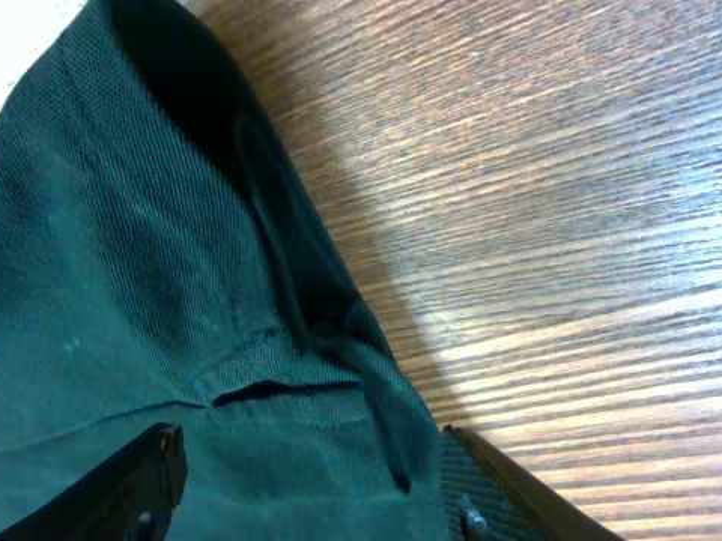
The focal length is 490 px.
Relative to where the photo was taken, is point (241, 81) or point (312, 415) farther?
point (312, 415)

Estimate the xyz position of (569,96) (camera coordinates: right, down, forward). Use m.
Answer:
(0.043, -0.037, 0.107)

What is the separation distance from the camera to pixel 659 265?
0.120 meters

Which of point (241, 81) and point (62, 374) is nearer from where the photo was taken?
point (241, 81)

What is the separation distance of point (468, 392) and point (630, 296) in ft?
0.164

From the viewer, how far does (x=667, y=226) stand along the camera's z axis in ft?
0.381

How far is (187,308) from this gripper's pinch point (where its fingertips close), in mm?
50

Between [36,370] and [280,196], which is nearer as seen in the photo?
[280,196]

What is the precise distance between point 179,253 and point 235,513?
4.26 inches

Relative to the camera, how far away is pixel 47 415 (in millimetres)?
161

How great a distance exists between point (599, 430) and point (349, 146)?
10.6 centimetres

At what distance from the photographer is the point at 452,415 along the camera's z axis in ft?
0.497

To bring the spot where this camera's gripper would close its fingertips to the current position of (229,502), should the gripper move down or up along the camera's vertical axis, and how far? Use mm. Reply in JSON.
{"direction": "down", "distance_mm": 47}

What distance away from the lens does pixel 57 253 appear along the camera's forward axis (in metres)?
0.119

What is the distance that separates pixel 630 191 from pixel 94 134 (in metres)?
0.118

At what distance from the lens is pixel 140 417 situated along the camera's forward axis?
15.6 centimetres

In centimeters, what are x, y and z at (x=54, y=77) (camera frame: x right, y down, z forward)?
(-6.3, -4.0, 9.3)

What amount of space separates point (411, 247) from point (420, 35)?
1.96 inches

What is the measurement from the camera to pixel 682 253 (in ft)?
0.388

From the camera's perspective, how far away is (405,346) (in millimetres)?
143

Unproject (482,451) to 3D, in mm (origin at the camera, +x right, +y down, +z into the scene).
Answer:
(19, 30, 82)

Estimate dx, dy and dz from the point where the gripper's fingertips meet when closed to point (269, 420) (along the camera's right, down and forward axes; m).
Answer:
(-0.017, 0.009, 0.046)

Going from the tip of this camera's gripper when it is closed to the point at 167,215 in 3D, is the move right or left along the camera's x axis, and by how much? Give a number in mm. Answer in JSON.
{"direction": "left", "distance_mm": 34}

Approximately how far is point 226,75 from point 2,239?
74mm

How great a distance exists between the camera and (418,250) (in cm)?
12.8
